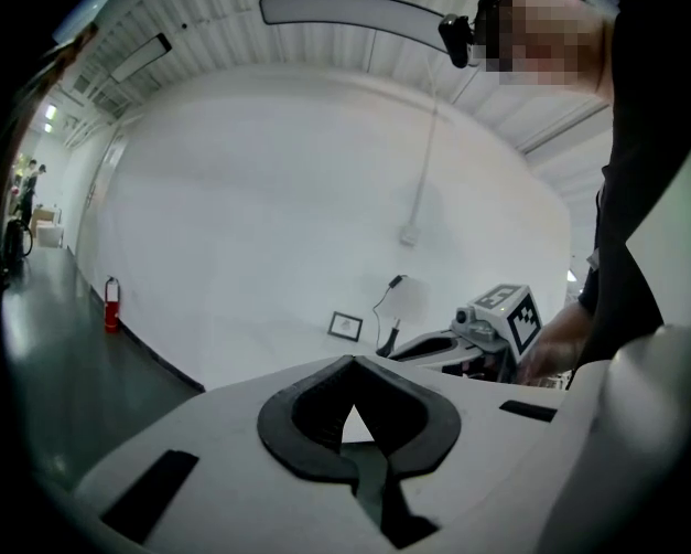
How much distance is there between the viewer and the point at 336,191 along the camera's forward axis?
2.644 ft

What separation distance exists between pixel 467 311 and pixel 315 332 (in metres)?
0.727

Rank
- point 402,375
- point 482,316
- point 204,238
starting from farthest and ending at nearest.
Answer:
point 204,238 > point 482,316 > point 402,375

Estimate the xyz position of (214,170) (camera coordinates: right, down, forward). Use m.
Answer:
(-0.813, -0.653, 0.770)

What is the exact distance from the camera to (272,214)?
0.795 metres

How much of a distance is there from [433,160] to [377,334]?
1.075 metres

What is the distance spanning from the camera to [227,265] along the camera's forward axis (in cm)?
78.7

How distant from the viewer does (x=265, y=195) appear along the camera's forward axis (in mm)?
791

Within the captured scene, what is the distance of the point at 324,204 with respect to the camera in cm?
80.5

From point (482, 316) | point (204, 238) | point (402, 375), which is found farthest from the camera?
point (204, 238)

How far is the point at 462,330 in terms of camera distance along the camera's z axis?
19.9cm

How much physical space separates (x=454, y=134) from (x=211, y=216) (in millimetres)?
1677

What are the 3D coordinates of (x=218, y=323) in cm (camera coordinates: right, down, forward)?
(-70.4, 26.3, 78.7)

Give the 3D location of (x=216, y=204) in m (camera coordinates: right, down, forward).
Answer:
(-0.742, -0.412, 0.778)

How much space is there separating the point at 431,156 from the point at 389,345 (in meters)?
1.107

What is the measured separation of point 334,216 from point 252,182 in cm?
50.9

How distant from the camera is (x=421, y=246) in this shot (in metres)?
0.829

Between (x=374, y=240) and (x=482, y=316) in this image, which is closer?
(x=482, y=316)

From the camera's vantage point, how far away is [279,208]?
0.796 meters

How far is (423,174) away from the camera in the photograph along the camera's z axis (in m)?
0.822

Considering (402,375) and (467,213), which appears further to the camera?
(467,213)

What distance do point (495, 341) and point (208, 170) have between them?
141.7 cm
